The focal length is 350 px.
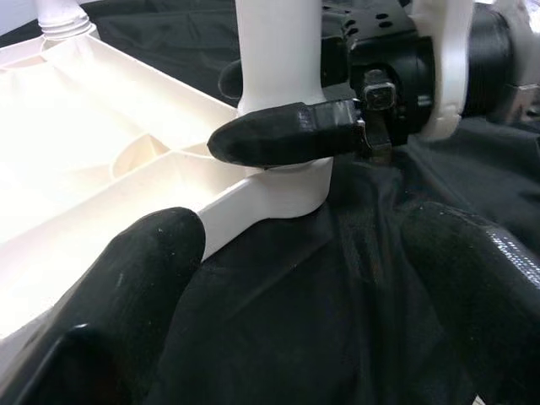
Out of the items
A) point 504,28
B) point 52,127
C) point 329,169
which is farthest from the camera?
point 52,127

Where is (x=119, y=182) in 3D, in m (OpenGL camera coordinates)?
(-0.080, 0.010, -0.177)

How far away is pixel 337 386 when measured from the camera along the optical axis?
0.134 meters

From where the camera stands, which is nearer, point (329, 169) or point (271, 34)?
point (271, 34)

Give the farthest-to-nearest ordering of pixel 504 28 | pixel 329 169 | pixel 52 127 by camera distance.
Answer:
pixel 52 127, pixel 329 169, pixel 504 28

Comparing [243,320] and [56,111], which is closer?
[243,320]

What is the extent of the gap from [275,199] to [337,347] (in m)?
0.082

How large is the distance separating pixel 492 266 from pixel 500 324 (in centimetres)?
1.0

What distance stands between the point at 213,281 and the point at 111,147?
129 millimetres

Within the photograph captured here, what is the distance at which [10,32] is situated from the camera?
0.410m

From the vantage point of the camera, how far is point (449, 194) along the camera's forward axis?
201mm

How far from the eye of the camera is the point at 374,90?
13.5 centimetres

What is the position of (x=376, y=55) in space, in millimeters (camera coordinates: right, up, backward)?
(42, 59, -138)

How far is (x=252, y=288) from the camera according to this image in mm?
168

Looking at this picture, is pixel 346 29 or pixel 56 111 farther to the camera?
pixel 56 111

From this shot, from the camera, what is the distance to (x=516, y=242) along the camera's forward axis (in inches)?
2.62

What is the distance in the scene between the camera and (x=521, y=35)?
0.130 m

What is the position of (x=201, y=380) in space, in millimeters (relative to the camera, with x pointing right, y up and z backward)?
(-29, -72, -137)

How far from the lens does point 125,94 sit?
27.9 cm

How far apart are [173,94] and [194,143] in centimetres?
7.3

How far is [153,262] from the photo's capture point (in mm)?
71

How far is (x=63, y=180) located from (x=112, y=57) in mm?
165

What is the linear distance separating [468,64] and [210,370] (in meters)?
0.160
